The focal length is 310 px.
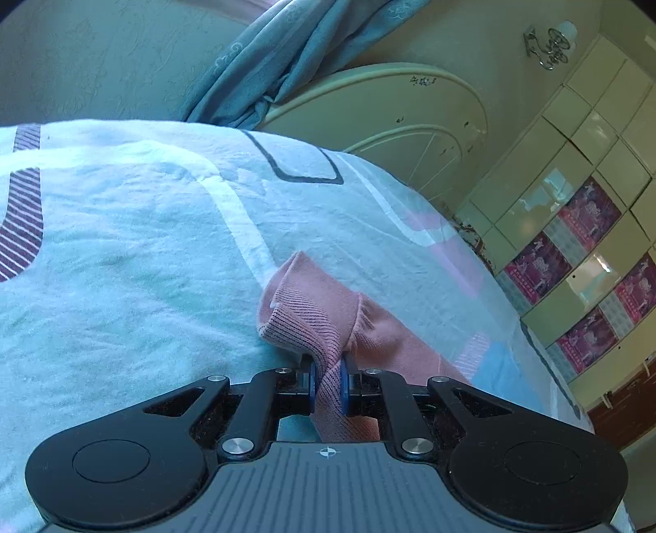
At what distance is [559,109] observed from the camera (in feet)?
5.031

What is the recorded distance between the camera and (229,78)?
402mm

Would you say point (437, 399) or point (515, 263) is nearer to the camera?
point (437, 399)

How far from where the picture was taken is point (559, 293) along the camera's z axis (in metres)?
1.870

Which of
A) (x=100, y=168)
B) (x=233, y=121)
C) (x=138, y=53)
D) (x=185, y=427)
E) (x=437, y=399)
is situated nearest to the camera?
(x=185, y=427)

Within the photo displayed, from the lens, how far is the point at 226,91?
427 mm

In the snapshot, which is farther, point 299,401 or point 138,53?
point 138,53

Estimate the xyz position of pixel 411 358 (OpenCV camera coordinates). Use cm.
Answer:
(4.5, 4.1, 16.1)

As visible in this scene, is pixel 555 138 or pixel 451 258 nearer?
pixel 451 258

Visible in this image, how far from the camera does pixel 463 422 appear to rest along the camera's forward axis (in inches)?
2.60

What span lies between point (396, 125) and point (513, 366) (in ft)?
2.444

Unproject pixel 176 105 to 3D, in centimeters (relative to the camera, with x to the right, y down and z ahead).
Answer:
(-26.7, -31.4, 42.5)

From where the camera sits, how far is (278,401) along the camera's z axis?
0.088 meters

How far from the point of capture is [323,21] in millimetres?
377

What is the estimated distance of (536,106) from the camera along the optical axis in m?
1.535

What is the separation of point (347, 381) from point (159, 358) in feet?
0.252

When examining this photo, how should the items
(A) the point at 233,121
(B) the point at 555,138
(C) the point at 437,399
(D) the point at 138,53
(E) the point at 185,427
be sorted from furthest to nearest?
(B) the point at 555,138 → (A) the point at 233,121 → (D) the point at 138,53 → (C) the point at 437,399 → (E) the point at 185,427

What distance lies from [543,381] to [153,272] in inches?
16.87

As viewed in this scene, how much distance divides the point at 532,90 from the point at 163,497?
7.132ft

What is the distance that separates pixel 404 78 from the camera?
629mm

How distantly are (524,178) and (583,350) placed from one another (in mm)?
1446

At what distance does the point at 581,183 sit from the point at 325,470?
2544mm

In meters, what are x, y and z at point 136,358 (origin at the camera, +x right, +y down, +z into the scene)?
(-0.077, 0.030, 0.104)
